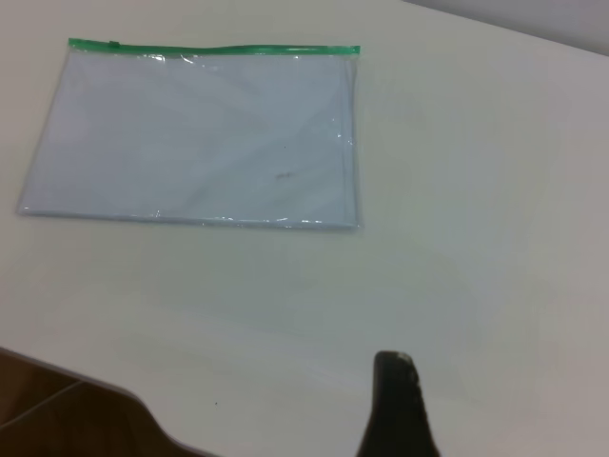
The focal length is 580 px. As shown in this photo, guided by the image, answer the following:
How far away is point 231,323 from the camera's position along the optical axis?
0.49 meters

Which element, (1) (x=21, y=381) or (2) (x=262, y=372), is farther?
(1) (x=21, y=381)

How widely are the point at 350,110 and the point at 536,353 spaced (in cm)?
30.6

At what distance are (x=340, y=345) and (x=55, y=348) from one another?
0.23m

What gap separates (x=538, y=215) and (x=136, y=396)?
1.334ft

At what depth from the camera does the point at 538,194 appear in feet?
1.92

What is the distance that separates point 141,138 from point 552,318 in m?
0.43

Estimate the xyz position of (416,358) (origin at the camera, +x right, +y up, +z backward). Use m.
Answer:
(0.098, -0.105, -0.487)

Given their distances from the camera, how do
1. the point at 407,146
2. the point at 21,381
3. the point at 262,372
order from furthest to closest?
the point at 21,381
the point at 407,146
the point at 262,372

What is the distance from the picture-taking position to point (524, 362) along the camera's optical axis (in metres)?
0.49

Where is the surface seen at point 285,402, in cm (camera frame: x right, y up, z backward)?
(-1.1, -13.4, -46.1)

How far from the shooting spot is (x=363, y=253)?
0.54m

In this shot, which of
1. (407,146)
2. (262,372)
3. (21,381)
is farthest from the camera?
(21,381)

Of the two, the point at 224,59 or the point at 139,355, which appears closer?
the point at 139,355

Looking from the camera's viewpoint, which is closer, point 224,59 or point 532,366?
point 532,366

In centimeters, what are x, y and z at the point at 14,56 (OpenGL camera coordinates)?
(-30.8, 19.1, -63.2)

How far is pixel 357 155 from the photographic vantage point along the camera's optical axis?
0.60 metres

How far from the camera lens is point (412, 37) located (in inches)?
27.34

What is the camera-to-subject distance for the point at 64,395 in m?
1.21

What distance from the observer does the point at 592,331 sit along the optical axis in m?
0.51

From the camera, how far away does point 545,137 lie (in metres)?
0.63

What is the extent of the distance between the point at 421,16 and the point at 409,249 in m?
0.33

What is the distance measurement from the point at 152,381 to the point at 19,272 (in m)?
0.16
